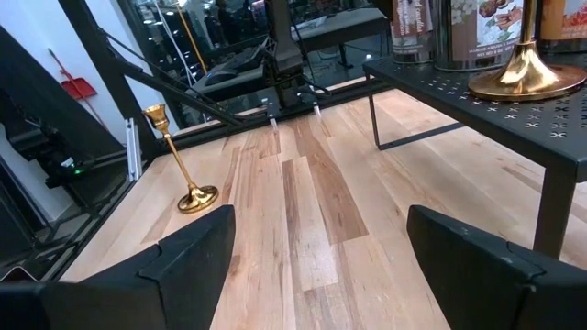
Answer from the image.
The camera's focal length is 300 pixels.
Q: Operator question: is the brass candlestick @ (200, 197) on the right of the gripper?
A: Nope
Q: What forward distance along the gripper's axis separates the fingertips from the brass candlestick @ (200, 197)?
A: 32.4 centimetres
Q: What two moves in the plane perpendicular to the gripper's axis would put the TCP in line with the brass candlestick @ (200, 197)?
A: Left 16.9 centimetres / down 15.4 centimetres
